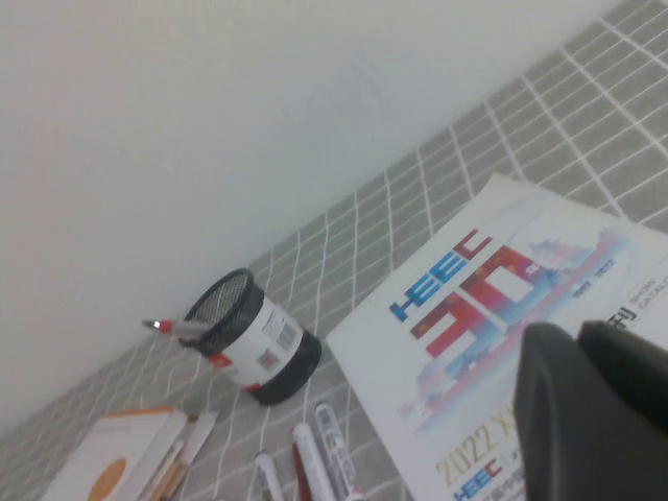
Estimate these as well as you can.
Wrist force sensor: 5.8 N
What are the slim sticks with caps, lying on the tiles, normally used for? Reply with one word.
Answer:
Writing
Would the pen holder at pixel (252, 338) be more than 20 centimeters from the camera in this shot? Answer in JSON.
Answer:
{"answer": true}
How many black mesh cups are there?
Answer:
Just one
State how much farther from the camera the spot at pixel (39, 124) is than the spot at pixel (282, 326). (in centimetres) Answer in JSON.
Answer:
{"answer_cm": 19.0}
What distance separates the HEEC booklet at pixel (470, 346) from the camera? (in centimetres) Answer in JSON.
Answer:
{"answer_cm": 41.1}
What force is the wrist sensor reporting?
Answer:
The wrist sensor reports a force of 5.8 N.
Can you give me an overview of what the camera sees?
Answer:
A tilted view shows a tiled surface with a plain pale wall behind it. A printed HEEC booklet lies flat near a black mesh pen holder, with some pens and a stack of paper-like items nearby. Part of a dark gripper shows at the lower right.
